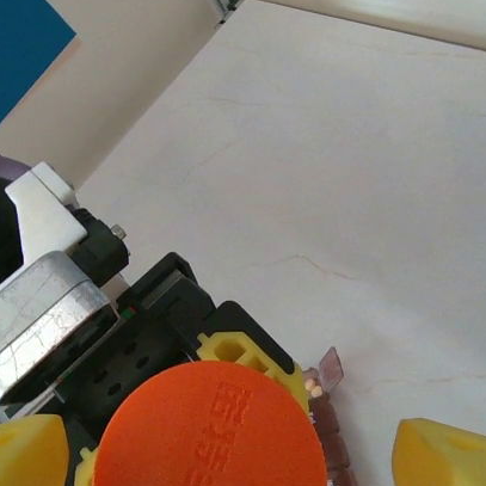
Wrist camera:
**Question:** Work out how far the gripper fingertips are from the containers near [336, 463]. (in cm) No need to be exact. Use a full sentence.
**Answer:** Measured at the fingertips, my distance to the containers near [336, 463] is 32 cm.

**Question:** What is the distance between the camera and the orange cap near [211, 463]? (in cm) No need to be exact. Use a full sentence.
**Answer:** In this image, the depth of the orange cap near [211, 463] is roughly 10 cm.

**Question:** Tell me if the tool tip is pointed at the orange cap near [211, 463] with no more than 2 cm of miss. Reply YES or NO.
**Answer:** YES

